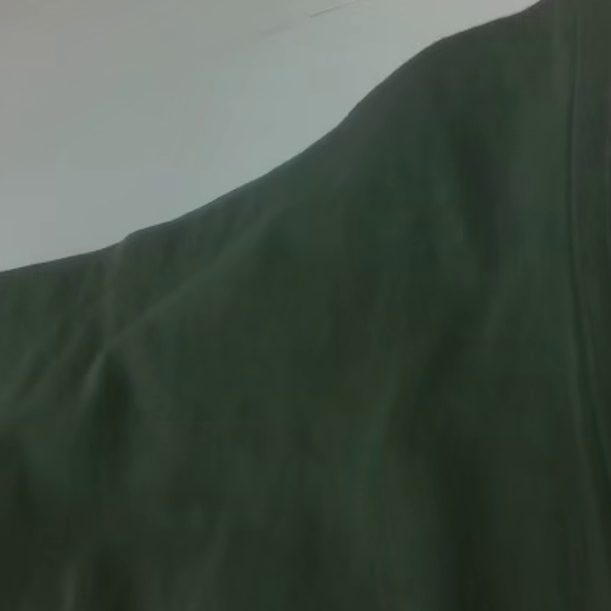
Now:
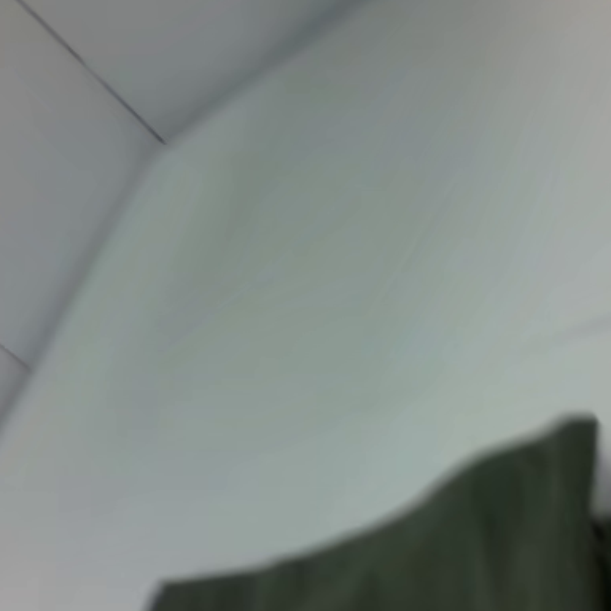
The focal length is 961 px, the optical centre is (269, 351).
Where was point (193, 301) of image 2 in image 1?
out of view
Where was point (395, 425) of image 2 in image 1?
[321, 93]
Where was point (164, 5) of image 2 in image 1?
out of view
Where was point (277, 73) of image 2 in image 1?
out of view
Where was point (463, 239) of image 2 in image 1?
out of view
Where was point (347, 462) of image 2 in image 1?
[255, 141]
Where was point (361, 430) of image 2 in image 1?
[275, 100]
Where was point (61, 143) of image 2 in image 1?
out of view
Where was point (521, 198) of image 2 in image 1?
out of view
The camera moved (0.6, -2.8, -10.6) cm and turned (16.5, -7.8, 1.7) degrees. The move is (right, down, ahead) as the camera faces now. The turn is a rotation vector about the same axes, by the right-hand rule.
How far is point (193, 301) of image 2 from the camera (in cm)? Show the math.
Match in image 1: out of view, so can't triangulate
Depth ~ 76.6 cm
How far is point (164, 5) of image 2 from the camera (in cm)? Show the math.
Match in image 1: out of view, so can't triangulate
Depth ~ 109.6 cm
